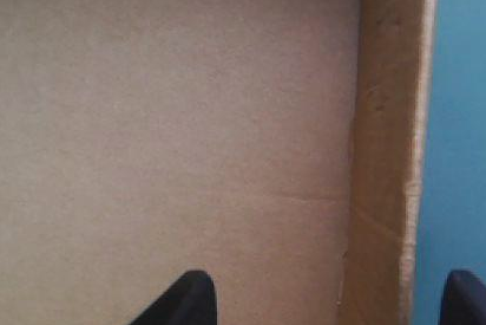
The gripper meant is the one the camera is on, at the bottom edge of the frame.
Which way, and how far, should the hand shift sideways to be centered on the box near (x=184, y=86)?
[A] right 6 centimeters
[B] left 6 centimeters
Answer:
[B] left 6 centimeters
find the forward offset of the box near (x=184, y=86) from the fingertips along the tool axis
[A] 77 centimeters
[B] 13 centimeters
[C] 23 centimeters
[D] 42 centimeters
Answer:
[B] 13 centimeters
